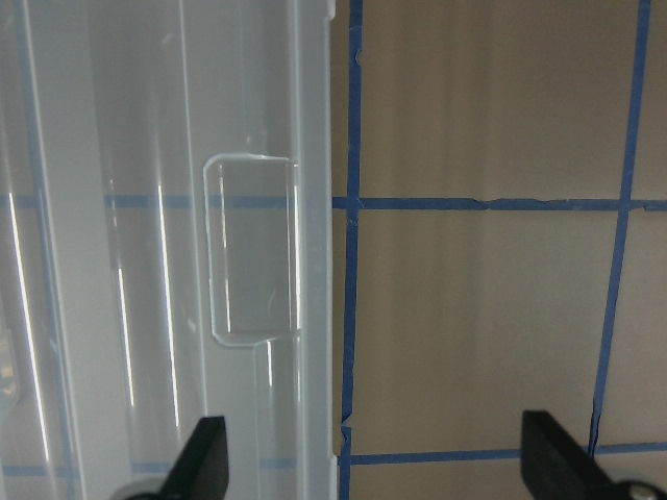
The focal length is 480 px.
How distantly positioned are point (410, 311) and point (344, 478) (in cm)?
17.4

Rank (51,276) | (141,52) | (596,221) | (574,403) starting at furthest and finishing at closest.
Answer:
1. (574,403)
2. (596,221)
3. (51,276)
4. (141,52)

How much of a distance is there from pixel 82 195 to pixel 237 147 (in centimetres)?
12.8

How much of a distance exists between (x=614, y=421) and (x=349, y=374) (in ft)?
0.875

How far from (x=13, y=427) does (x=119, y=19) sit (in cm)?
35.2

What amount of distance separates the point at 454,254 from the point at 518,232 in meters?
0.058

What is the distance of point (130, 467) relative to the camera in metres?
0.437

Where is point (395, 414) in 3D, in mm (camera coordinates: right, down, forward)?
(55, 152, 448)

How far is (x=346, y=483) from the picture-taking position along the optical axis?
1.508 feet

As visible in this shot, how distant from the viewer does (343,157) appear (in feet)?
1.294

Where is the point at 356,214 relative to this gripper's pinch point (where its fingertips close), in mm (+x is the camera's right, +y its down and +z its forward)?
(6, -88, 245)

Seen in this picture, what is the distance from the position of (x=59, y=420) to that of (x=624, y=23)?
0.580 m

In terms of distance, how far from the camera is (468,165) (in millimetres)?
404

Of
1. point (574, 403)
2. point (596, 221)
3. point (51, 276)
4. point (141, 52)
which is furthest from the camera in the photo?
point (574, 403)

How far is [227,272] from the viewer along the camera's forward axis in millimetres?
406

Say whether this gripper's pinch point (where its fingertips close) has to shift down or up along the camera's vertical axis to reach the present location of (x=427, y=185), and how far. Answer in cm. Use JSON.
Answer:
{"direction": "up", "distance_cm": 11.1}

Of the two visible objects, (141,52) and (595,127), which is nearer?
(141,52)

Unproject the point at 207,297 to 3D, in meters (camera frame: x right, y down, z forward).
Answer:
(-0.108, 0.040, 0.409)

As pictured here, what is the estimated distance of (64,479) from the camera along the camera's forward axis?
1.422 feet

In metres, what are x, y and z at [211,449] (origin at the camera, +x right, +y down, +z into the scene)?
(-0.033, 0.053, 0.128)

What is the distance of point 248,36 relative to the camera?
36.9 cm

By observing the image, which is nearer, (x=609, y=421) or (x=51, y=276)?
(x=51, y=276)

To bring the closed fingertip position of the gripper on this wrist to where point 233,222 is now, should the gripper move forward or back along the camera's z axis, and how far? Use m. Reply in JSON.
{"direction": "forward", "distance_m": 0.238}

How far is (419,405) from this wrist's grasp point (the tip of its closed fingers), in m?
0.308

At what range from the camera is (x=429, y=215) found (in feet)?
1.346

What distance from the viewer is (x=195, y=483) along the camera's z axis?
114mm

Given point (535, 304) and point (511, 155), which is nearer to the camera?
point (511, 155)
